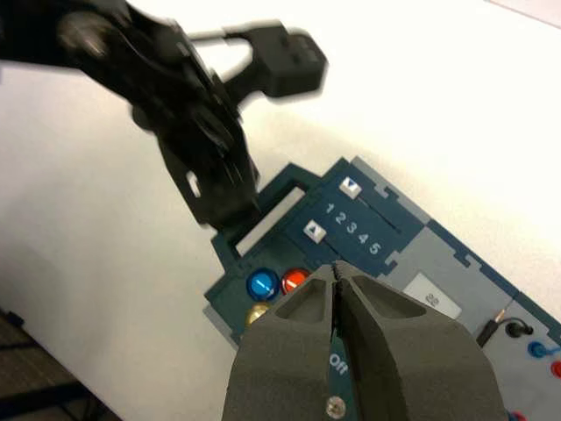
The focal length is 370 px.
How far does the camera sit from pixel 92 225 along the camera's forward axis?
524mm

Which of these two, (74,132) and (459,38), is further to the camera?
(74,132)

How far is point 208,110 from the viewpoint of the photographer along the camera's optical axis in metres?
0.255

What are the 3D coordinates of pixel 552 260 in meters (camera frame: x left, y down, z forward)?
(-0.305, 0.057, 0.390)

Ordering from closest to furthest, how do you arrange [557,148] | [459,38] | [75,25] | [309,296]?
[309,296] → [75,25] → [557,148] → [459,38]

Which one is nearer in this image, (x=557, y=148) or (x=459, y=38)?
(x=557, y=148)

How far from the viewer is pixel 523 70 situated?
461 millimetres

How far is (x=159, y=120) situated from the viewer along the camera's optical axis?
9.57 inches

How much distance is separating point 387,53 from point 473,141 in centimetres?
17.4

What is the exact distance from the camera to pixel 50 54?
19.1 centimetres

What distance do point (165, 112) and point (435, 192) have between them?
1.083ft

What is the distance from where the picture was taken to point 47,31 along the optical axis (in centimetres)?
18.3

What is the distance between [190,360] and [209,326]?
4.3cm

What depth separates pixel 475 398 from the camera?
6.7 centimetres

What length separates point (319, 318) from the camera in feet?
0.290

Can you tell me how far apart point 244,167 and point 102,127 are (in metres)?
0.393

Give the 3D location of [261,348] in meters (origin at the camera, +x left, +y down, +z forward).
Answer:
(0.003, 0.027, 0.074)
